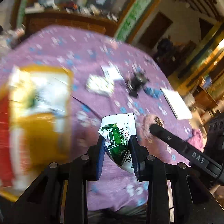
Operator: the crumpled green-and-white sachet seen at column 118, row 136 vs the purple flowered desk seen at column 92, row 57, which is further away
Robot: The purple flowered desk.
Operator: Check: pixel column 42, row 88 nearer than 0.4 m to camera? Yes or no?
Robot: Yes.
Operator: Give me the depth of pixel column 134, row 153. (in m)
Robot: Around 0.093 m.
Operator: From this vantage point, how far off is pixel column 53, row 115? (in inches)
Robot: Around 5.9 in.
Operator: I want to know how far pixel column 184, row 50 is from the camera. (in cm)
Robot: Around 243.6 cm.
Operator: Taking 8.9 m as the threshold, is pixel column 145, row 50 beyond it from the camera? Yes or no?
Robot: No.
